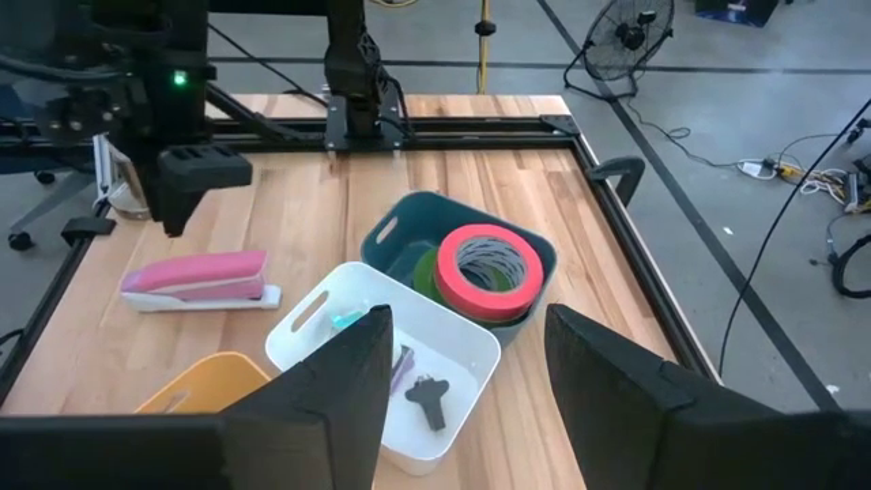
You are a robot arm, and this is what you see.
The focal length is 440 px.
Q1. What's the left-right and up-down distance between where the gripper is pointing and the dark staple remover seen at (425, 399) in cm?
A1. left 1.8, then down 24.8

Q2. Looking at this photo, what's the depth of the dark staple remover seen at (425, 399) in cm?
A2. 45.0

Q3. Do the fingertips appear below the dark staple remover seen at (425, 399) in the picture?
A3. no

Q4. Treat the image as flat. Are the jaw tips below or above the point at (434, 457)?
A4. above

